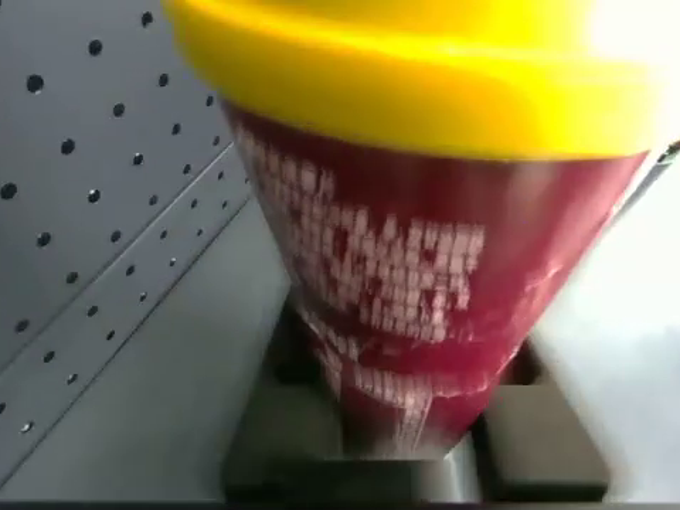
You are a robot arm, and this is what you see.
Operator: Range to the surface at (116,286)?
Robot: 22.3 centimeters, roughly.
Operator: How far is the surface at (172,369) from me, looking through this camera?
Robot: Its depth is about 23.3 centimeters.
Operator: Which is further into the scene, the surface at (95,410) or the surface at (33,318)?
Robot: My answer is the surface at (95,410).
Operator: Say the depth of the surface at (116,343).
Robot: About 23.5 centimeters from the camera.
